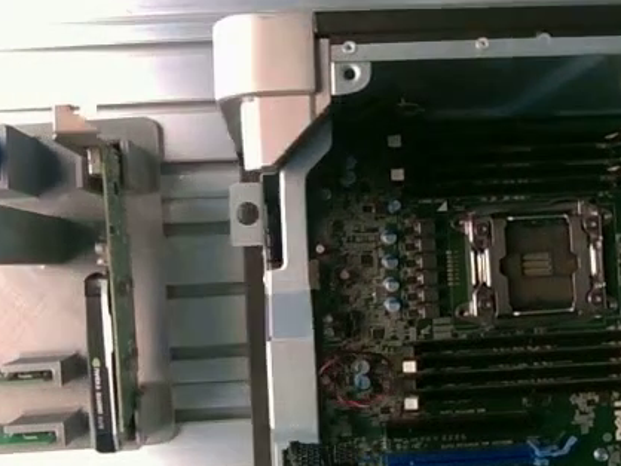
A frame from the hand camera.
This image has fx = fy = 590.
Input: Give an estimate of the distance between pixel (204, 82) and pixel (158, 37). Answer in cm.
Output: 4.3 centimetres.
Input: Need to know how much deeper pixel (428, 245) is than pixel (611, 86). Answer in cm.
Output: 4.8 centimetres.
Input: At what distance from the camera does the green motherboard @ (537, 324) appear in cm?
Output: 36.5 centimetres.
Input: Does pixel (158, 37) lie beyond 60 centimetres of the camera? Answer yes or no.
Output: No.
Input: camera to pixel (204, 82) distance pls
Answer in cm.
Output: 38.5 centimetres.
Input: Tell me how far into the scene pixel (434, 153) sits, measured from the camera. Answer in cm.
Output: 36.6 centimetres.
Input: What's the camera's distance to pixel (403, 132) in cm?
Output: 36.3 centimetres.
Input: Not the pixel distance, the real one: how far is the green motherboard @ (537, 324) from pixel (428, 245) in cm?
Output: 8.4 centimetres.
